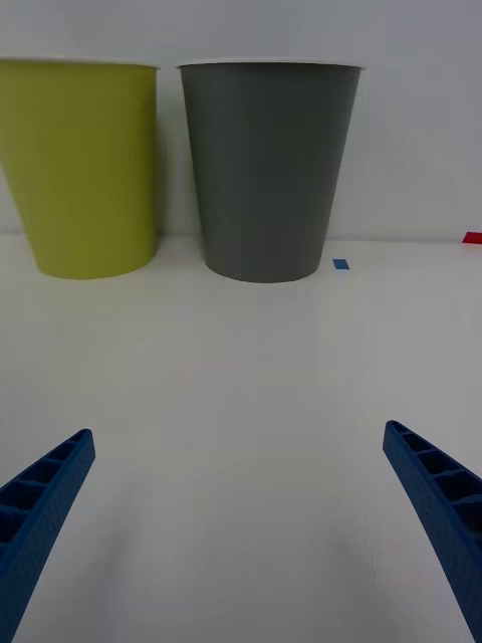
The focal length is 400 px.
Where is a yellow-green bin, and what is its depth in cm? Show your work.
Location: (79, 162)
Opposite edges: (77, 61), (77, 278)
Size in the image = 278 − 61 = 217 px
Physical size ≈ 22.8 cm
Distance from the camera = focal length × physical size ÷ size in the image = 400 × 22.8 ÷ 217 = 42.0 cm
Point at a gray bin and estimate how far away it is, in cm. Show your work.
Location: (266, 162)
Opposite edges: (270, 62), (270, 281)
Size in the image = 281 − 62 = 219 px
Physical size ≈ 22.4 cm
Distance from the camera = focal length × physical size ÷ size in the image = 400 × 22.4 ÷ 219 = 40.9 cm
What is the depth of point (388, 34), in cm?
48.5
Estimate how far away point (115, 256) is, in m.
0.482
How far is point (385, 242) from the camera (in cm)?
62.1
